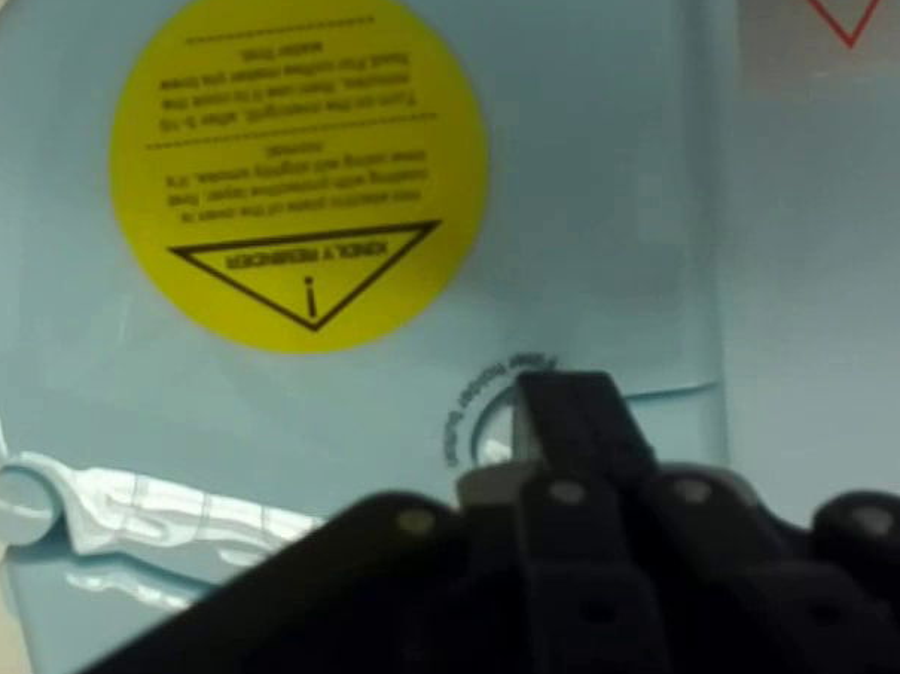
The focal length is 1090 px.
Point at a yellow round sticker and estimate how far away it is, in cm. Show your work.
Pixel: (301, 162)
Edges: (109, 163), (487, 163)
Apparent span = 487 - 109 = 378 px
Physical span ≈ 6.4 cm
Distance from the camera = focal length · physical span / apparent span = 1090 · 6.4 / 378 = 18.5 cm
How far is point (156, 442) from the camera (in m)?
0.20
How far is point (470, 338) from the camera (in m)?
0.19
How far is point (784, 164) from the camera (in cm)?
18.5
